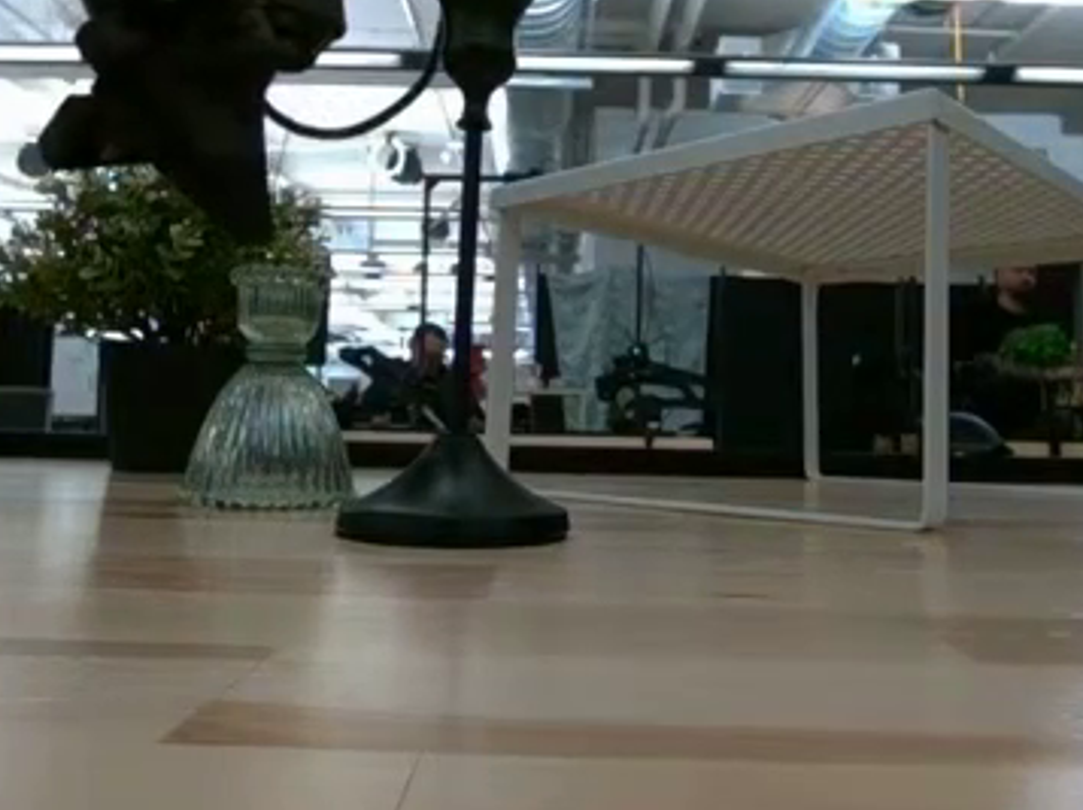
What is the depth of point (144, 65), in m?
0.363
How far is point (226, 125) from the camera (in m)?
0.384
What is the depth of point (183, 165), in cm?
38.7
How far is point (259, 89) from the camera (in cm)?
39.1
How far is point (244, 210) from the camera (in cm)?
38.5
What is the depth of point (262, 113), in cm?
39.2
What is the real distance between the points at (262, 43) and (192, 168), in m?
0.056
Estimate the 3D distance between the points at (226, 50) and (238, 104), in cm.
2.4
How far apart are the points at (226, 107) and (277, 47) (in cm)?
3.1
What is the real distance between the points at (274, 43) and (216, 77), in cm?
2.7
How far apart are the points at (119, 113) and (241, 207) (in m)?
0.061
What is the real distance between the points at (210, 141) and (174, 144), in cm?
2.3
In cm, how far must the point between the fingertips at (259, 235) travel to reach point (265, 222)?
0.6
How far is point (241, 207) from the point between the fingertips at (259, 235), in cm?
1.4
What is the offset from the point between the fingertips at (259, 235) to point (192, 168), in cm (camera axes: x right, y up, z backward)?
-2.5, 2.6, 0.4
